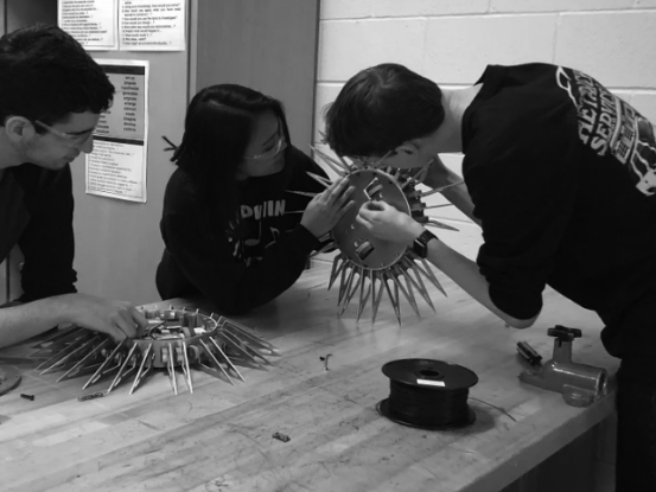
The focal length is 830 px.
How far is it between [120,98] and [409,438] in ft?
5.68

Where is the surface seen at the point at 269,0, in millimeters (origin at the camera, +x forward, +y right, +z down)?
(2503, -179, -758)

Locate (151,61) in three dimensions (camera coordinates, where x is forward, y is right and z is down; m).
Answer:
(2.47, -0.54, -0.56)

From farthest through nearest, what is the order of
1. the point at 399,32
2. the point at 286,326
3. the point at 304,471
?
the point at 399,32 → the point at 286,326 → the point at 304,471

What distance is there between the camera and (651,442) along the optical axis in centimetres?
152

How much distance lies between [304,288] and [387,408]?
2.56 ft

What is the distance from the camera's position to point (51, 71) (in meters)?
1.35

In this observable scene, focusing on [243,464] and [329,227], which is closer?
[243,464]

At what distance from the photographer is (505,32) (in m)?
2.33

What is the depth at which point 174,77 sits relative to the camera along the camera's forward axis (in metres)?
2.41

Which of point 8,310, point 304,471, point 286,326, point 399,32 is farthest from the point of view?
point 399,32

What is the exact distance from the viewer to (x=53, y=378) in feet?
4.56

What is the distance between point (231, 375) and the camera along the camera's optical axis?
1.46 m

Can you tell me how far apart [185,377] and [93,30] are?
1.60 m

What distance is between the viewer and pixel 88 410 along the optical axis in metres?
1.26

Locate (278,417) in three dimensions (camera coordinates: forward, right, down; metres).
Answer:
(1.28, -0.08, 0.26)

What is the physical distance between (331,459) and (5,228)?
2.72ft

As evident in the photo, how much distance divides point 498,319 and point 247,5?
123cm

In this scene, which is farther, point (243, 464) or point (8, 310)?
point (8, 310)

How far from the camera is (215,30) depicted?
7.80ft

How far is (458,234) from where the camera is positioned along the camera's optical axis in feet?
8.16

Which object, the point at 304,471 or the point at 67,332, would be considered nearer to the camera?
the point at 304,471

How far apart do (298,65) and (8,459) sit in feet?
5.99
